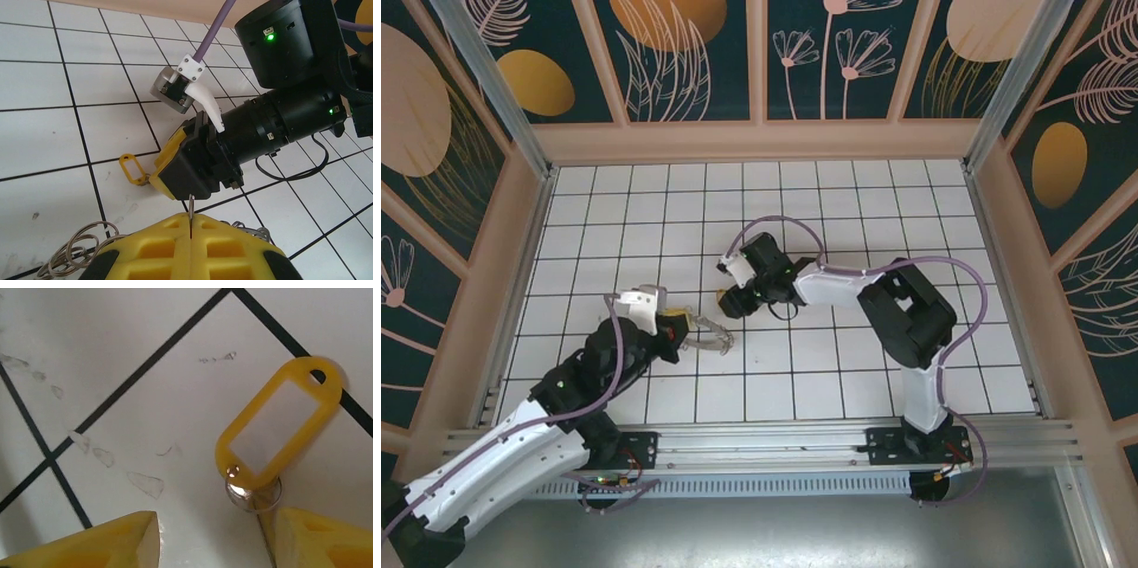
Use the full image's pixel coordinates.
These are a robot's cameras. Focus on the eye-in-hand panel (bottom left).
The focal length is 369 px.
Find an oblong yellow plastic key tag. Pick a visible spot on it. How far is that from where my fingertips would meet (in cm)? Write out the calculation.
Where the fingertips would meet: pixel (216, 529), depth ≈ 9.3 cm
Oblong yellow plastic key tag: pixel (278, 419), depth ≈ 12.0 cm
Ahead = object depth - fingertip depth = 12.0 - 9.3 = 2.7 cm
Right of the fingertips ≈ 2.1 cm
Down from the fingertips ≈ -2.6 cm
Distance = sqrt(ahead^2 + right^2 + down^2) = sqrt(2.7^2 + 2.1^2 + (-2.6)^2) = 4.3 cm
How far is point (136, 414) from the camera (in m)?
0.14
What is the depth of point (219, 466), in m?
0.12
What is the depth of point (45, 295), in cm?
16.5
